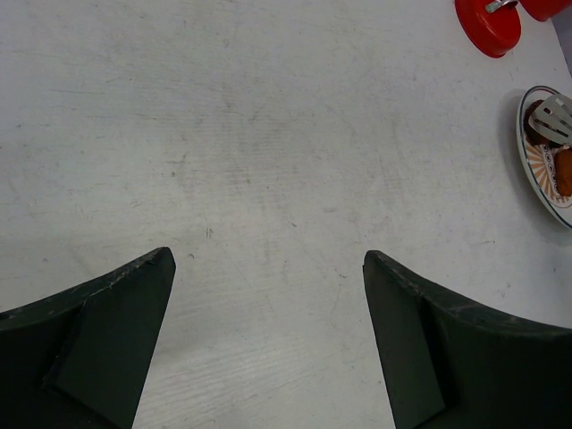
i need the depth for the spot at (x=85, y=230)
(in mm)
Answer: 202
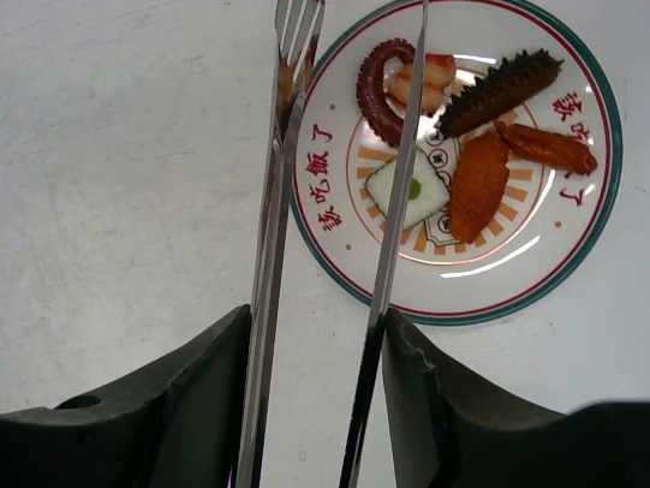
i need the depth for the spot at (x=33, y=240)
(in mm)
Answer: 350
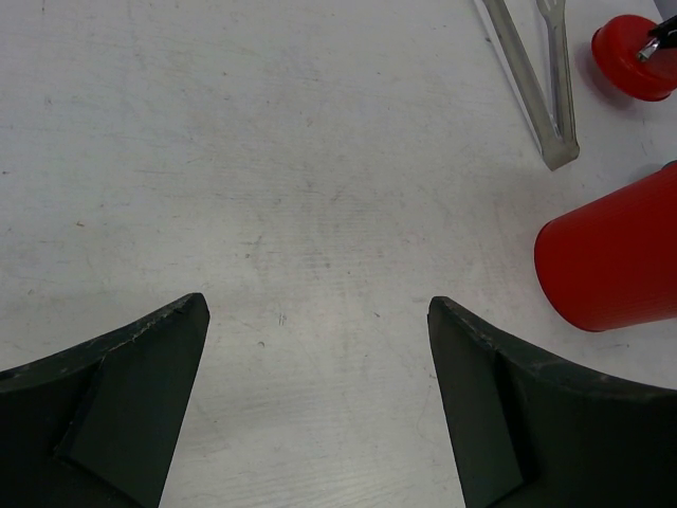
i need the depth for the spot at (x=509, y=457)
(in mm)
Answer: 81
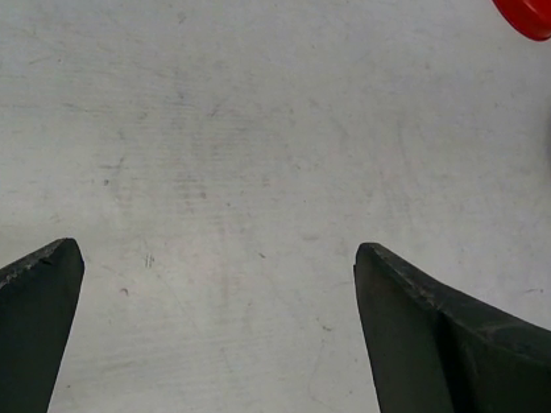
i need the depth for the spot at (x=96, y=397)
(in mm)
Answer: 228
